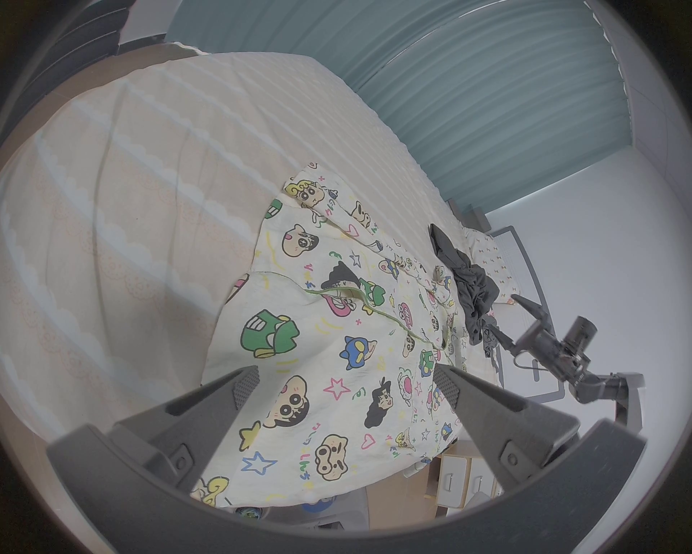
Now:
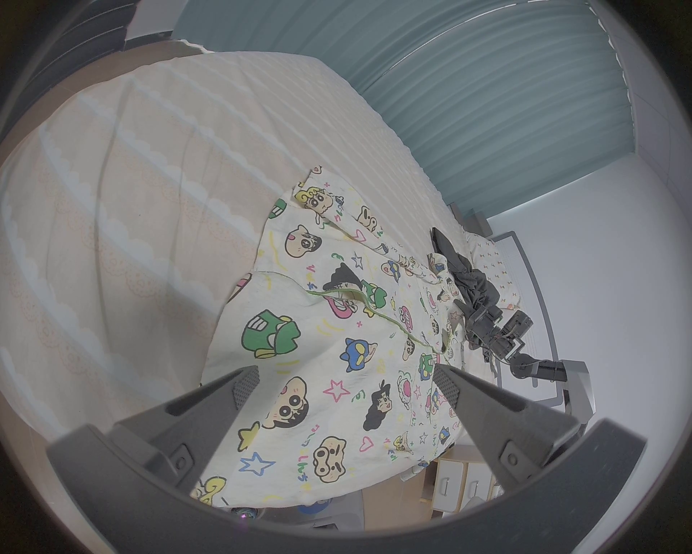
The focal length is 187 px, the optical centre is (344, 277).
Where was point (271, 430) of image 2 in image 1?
[272, 429]
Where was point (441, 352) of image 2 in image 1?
[442, 348]
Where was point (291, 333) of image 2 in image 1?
[290, 332]
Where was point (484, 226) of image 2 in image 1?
[483, 221]
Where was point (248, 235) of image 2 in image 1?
[245, 236]
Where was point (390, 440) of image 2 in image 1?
[391, 437]
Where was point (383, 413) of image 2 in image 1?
[384, 410]
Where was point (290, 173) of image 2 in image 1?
[286, 173]
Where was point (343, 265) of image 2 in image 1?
[341, 263]
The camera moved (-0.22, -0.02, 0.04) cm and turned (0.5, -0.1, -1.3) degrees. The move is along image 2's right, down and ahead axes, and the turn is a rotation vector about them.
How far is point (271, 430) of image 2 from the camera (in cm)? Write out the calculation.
Same point in image 1: (272, 429)
Lens distortion: too large to triangulate
Estimated depth ≈ 11.9 cm
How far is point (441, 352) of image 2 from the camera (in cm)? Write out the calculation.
Same point in image 1: (442, 348)
Lens distortion: too large to triangulate
Estimated depth ≈ 37.1 cm
